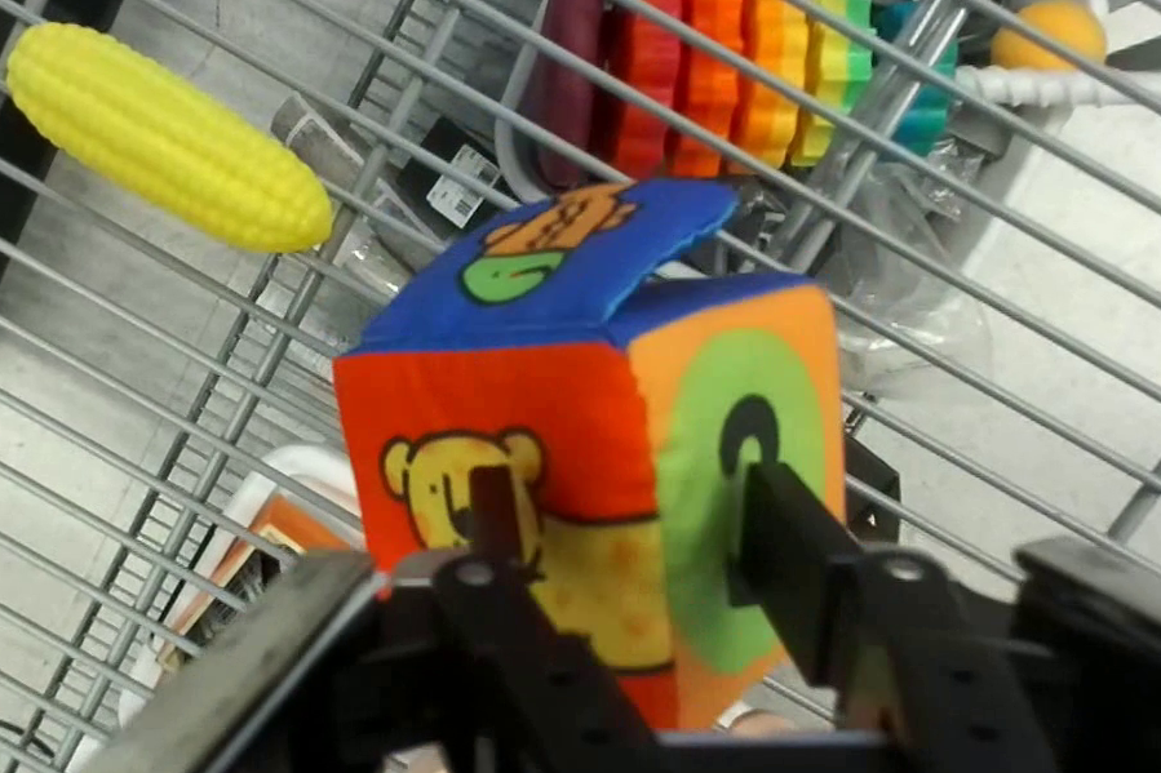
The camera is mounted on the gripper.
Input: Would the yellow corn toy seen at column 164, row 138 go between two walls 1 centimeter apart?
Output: no
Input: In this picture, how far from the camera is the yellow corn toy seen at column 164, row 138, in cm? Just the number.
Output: 23.5
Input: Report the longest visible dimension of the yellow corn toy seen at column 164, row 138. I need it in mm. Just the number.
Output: 89
